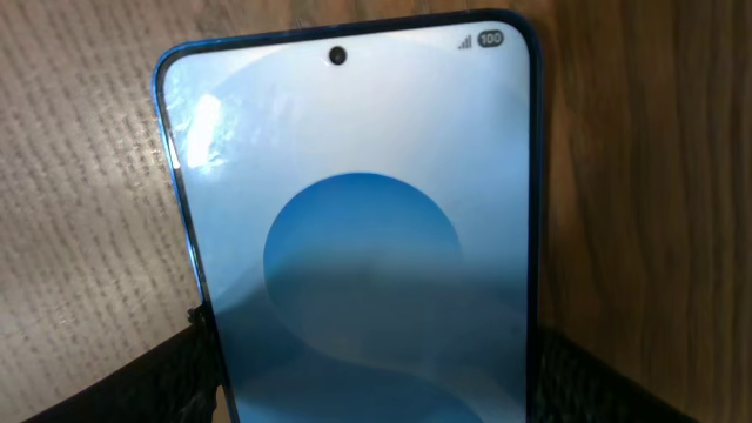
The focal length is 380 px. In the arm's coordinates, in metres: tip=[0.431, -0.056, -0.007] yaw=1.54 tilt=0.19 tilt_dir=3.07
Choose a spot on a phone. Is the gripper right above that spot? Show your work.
Phone: pixel (350, 131)
Going straight down, the gripper lands at: (375, 346)
Error right in the image ≈ -0.005 m
Error up in the image ≈ 0.053 m
Image right, in the arm's axes = (cos(yaw), sin(yaw)) = (cos(1.54), sin(1.54)) = (0.031, 1.000)
Image up, in the arm's axes = (-sin(yaw), cos(yaw)) = (-1.000, 0.031)
Move = error right × image right + error up × image up = -0.005 × (0.031, 1.000) + 0.053 × (-1.000, 0.031) = (-0.053, -0.003) m
New position = tip + move = (0.431, -0.056) + (-0.053, -0.003) = (0.378, -0.059) m
Distance to move = √((-0.053)² + (-0.003)²) = 0.053 m
Lined up (within 0.02 m)? 0.053 ≥ 0.02, so no
